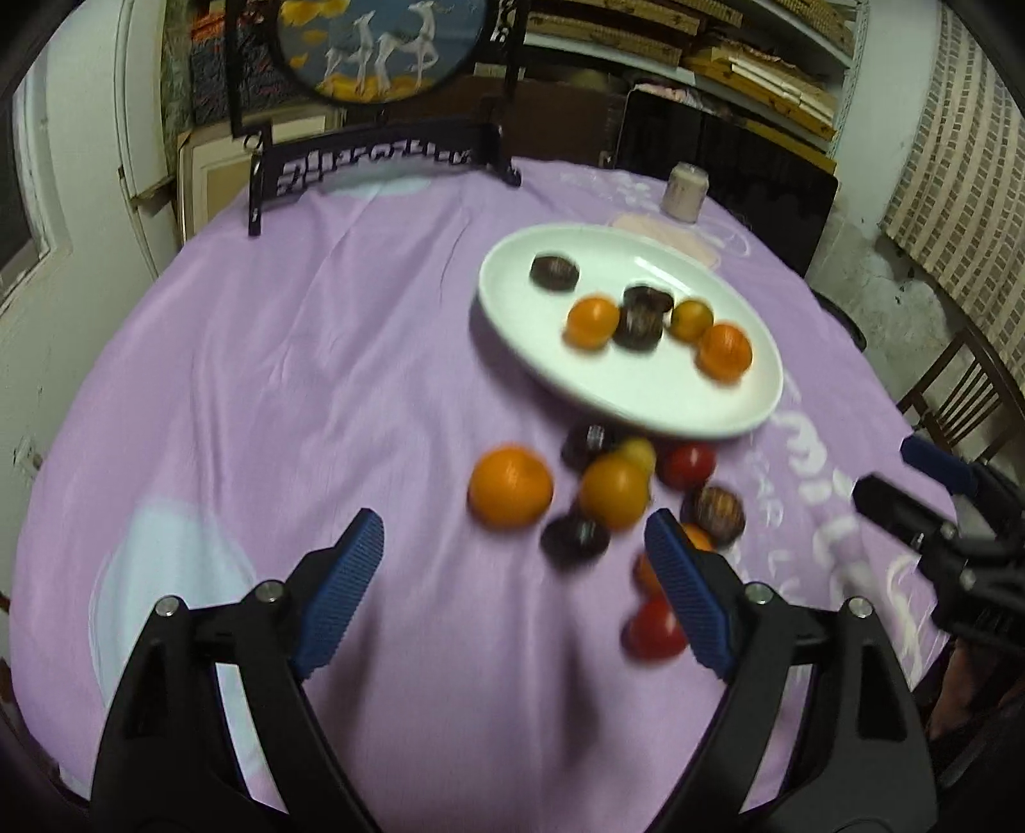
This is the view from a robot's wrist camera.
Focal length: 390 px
**Question:** If you rotated this photo by 180 degrees, would the small orange fruit near x=510, y=490 be the higher of the two, compared with the red tomato near x=656, y=634?
**Answer:** No

**Question:** Would an on-camera flash light the small dark fruit near x=557, y=273 more strongly than the red tomato near x=656, y=634?
**Answer:** No

**Question:** If paint floods the photo upward from the bottom, does the small orange fruit near x=510, y=490 stay clear of it longer than the small dark fruit near x=557, y=273?
**Answer:** No

**Question:** Assuming the small dark fruit near x=557, y=273 and the small orange fruit near x=510, y=490 were identical in real size, which would cover fewer pixels, the small dark fruit near x=557, y=273 or the small orange fruit near x=510, y=490?
**Answer:** The small dark fruit

